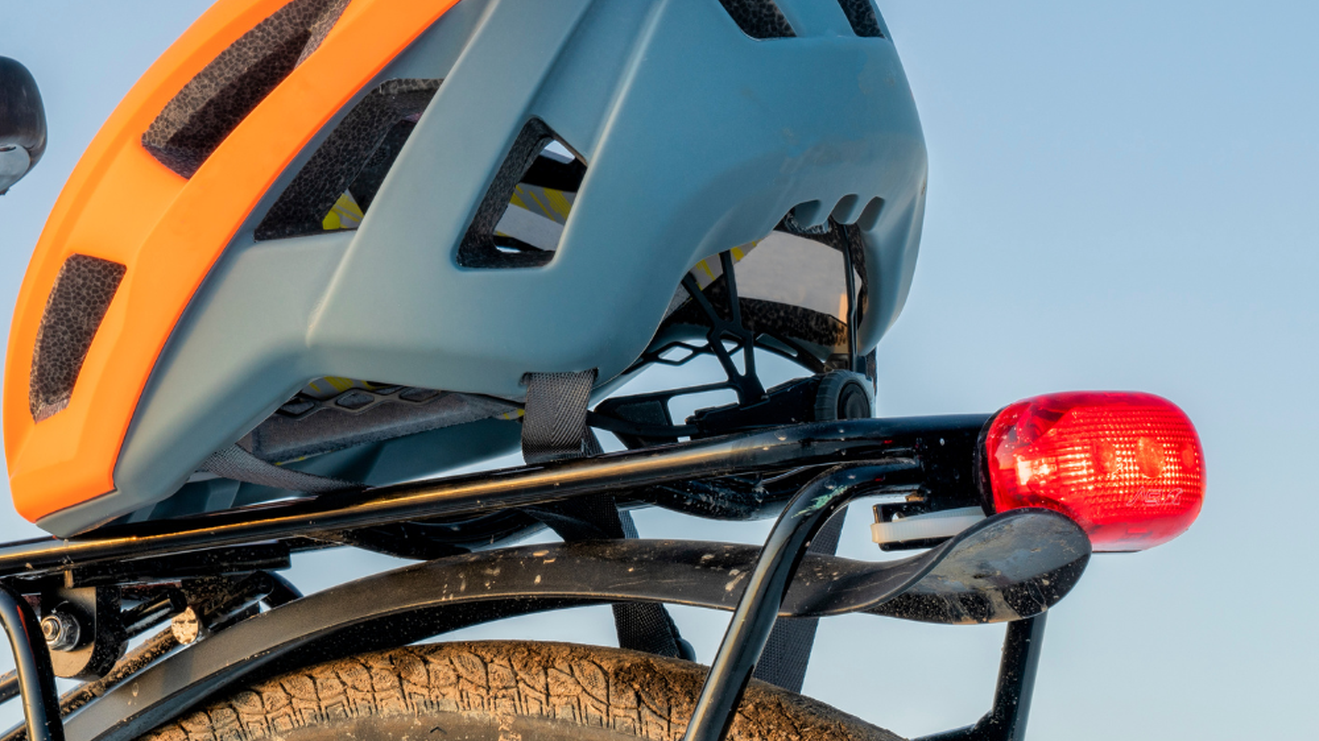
What's the as-the-crow-flies distance from the surface at 578,683 to the orange and gray helmet at 464,182?

Approximately 0.148 m.

Distance of the surface at 544,724 from the lens?

Depth: 0.600 m.

What's the range from the camera to the orange and gray helmet at 464,182?

Roughly 0.560 m from the viewpoint.

Find the distance between the surface at 528,3 and the surface at 67,286.

Roughly 0.179 m.

Please tell me the depth of the surface at 528,3 as seen from the camera.

Approximately 0.563 m.

